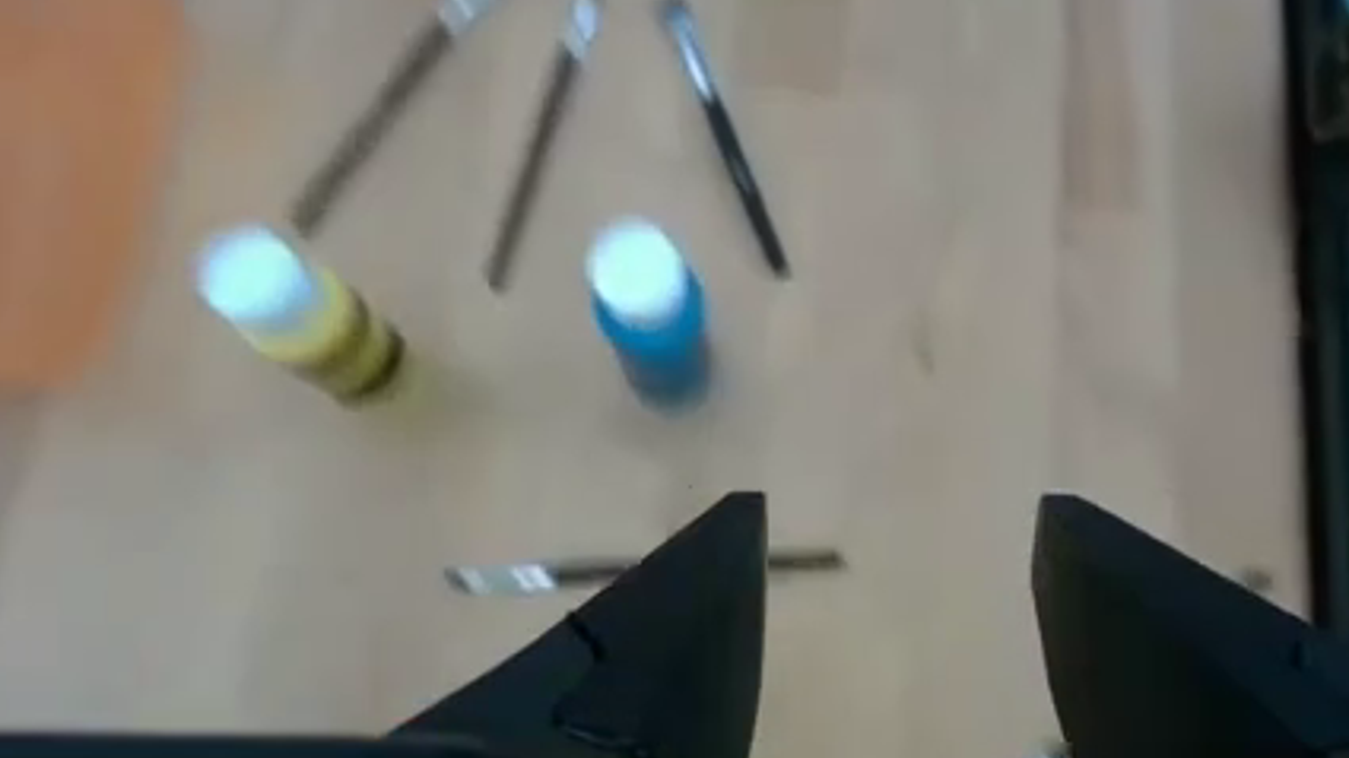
Is the horizontal gap from the small paint bottle at 303,318 to the left edge bigger than half the image width?
(A) no (B) yes

(A)

If this photo were mirrored left to right, would the small paint bottle at 303,318 end up on the left half?
(A) no (B) yes

(A)

